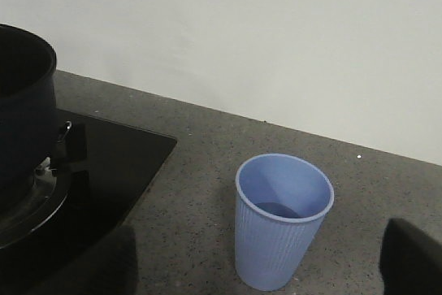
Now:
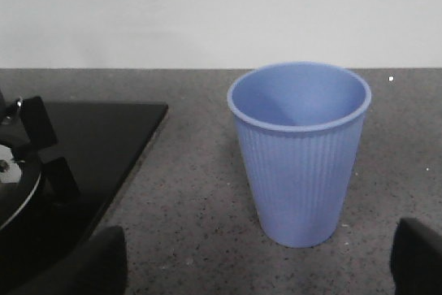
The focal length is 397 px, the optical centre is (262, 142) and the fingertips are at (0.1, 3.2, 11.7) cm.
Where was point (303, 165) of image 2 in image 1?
[277, 241]
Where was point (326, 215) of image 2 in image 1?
[284, 273]
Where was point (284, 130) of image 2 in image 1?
[271, 217]
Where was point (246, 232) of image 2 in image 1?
[223, 269]
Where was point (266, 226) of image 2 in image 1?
[240, 269]
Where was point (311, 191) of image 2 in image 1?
[278, 256]
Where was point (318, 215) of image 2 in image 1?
[279, 271]
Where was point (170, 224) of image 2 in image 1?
[167, 250]
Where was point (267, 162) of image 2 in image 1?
[253, 231]
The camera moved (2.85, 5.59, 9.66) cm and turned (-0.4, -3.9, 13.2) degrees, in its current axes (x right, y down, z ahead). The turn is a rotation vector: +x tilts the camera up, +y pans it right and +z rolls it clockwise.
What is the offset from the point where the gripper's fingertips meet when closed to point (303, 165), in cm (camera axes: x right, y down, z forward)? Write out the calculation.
In image 1: (277, 241)
Lens distortion: small
Without the rotation = (277, 241) rotated by (0.4, 3.9, -13.2) degrees = (326, 230)
Parallax in y = 230 - 165 = 65 px
Pixels from centre = 230 - 142 = 88 px
Depth = (focal length * move down - pixels from centre * move ahead) / parallax = (397 * 5.59 - 88 * 9.66) / 65 = (2219.23 - 850.08) / 65 = 1369.15 / 65 = 21.1 cm
Right of the camera = (x - centre x) * depth / focal length = (303 - 262) * 21.1 / 397 = 2.2 cm
Down from the camera = (y - centre y) * depth / focal length = (165 - 142) * 21.1 / 397 = 1.2 cm
From the fingertips = (right, down, depth) - fingertips = (2.2, 1.2, 21.1) - (0.1, 3.2, 11.7) = (2.1, -2.0, 9.4) cm
Between the fingers? no
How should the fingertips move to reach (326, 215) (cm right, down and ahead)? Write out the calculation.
In image 1: (284, 273)
Lens distortion: small
Without the rotation = (284, 273) rotated by (0.4, 3.9, -13.2) degrees = (340, 259)
Parallax in y = 259 - 215 = 44 px
Pixels from centre = 259 - 142 = 117 px
Depth = (focal length * move down - pixels from centre * move ahead) / parallax = (397 * 5.59 - 117 * 9.66) / 44 = (2219.23 - 1130.22) / 44 = 1089.01 / 44 = 24.8 cm
Right of the camera = (x - centre x) * depth / focal length = (326 - 262) * 24.8 / 397 = 4.0 cm
Down from the camera = (y - centre y) * depth / focal length = (215 - 142) * 24.8 / 397 = 4.6 cm
From the fingertips = (right, down, depth) - fingertips = (4.0, 4.6, 24.8) - (0.1, 3.2, 11.7) = (3.9, 1.4, 13.1) cm
Between the fingers? no
